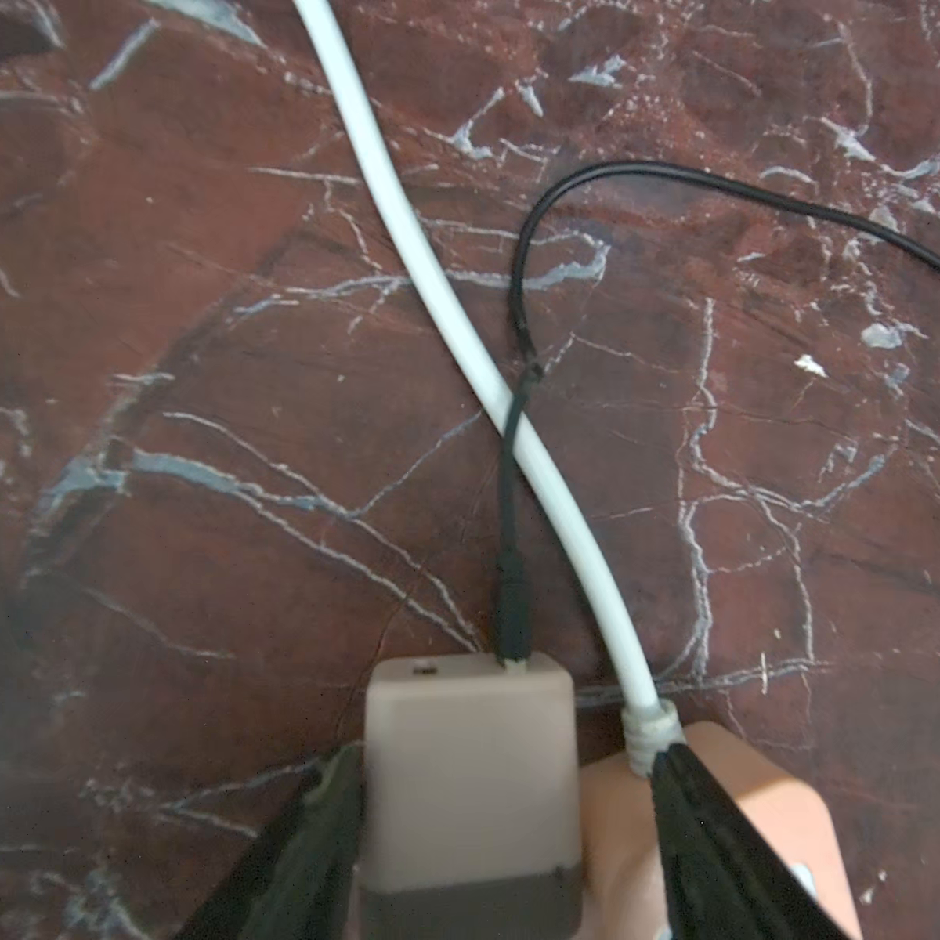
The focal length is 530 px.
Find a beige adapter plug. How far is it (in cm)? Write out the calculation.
Position in the image: (471, 752)
Edges: (366, 796), (578, 796)
Span in pixels = 578 - 366 = 212 px
True span ≈ 3.9 cm
Depth = focal length * true span / span in pixels = 530 * 3.9 / 212 = 9.8 cm
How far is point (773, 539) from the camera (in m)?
0.140
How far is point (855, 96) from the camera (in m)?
0.160
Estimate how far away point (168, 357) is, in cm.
11.8
